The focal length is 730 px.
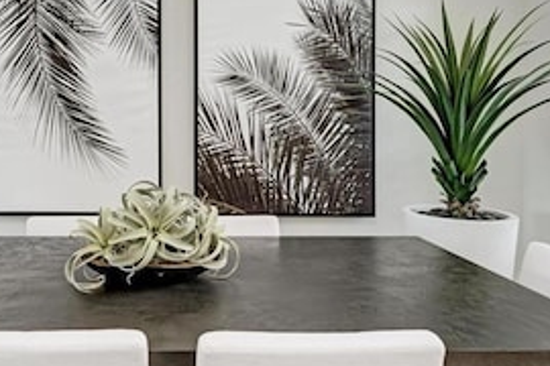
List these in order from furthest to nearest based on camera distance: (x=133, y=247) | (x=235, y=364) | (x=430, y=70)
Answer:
(x=430, y=70), (x=133, y=247), (x=235, y=364)

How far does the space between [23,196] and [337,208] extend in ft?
5.07

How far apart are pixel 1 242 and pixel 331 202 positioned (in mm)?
1889

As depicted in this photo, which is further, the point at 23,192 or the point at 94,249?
the point at 23,192

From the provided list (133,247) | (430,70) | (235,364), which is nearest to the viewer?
(235,364)

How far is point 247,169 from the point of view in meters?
3.60

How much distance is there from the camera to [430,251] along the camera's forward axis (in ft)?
7.28

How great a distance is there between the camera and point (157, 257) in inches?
65.9

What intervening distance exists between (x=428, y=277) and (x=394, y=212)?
193 centimetres

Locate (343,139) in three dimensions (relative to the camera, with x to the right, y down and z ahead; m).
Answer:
(0.32, -0.22, 3.65)

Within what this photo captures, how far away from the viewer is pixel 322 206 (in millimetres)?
3684

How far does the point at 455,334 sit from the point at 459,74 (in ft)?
6.33

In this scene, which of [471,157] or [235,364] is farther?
[471,157]

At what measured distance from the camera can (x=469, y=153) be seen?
3136 mm

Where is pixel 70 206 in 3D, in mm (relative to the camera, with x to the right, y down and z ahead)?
(-1004, 117, 3480)

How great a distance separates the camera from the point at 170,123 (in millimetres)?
3553

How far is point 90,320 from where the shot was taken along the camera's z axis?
1.41 meters

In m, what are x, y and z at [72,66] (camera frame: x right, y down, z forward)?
(-0.99, -0.57, 3.40)

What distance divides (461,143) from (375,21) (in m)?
0.85

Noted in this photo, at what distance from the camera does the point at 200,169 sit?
357cm

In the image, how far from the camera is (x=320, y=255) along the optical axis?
2.10m

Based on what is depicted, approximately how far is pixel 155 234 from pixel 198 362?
59 centimetres

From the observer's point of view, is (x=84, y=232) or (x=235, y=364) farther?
(x=84, y=232)
